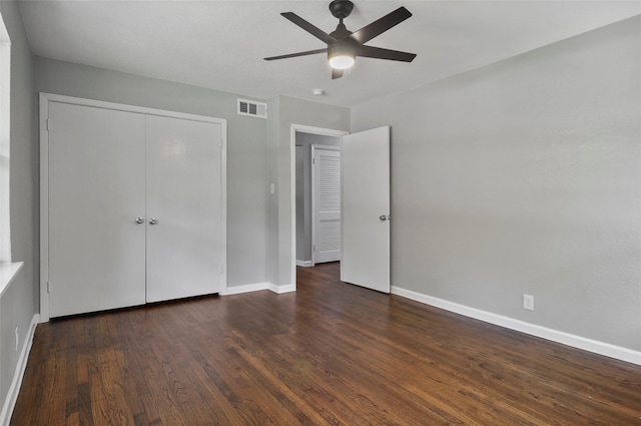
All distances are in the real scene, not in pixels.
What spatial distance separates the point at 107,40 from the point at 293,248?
2825 millimetres

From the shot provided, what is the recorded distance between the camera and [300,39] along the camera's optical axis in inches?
112

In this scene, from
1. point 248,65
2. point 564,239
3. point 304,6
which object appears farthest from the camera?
point 248,65

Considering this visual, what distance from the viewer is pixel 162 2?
7.64ft

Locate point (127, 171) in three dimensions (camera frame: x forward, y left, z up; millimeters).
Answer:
(3660, 1988, 423)

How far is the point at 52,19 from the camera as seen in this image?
8.39 ft

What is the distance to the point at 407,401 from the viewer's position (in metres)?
2.02

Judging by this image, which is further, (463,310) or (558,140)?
(463,310)

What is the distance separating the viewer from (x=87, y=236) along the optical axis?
348 centimetres

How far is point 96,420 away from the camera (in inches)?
72.6

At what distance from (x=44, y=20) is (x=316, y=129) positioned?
2895mm

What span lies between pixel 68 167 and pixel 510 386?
404cm

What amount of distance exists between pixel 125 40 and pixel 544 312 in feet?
13.5

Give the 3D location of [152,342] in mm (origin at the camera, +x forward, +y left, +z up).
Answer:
(2854, 1349, -1039)

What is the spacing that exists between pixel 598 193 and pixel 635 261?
1.74ft

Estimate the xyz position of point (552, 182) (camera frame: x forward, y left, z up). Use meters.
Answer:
(2.92, -1.91, 0.25)

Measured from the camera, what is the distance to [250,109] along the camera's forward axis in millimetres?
4469

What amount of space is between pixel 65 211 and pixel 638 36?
4.89 meters

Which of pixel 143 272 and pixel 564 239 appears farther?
pixel 143 272

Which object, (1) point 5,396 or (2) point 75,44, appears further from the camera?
(2) point 75,44

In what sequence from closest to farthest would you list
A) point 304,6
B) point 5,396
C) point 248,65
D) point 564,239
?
1. point 5,396
2. point 304,6
3. point 564,239
4. point 248,65

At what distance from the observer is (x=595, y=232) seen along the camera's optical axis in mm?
2695

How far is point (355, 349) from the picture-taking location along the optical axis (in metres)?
2.73
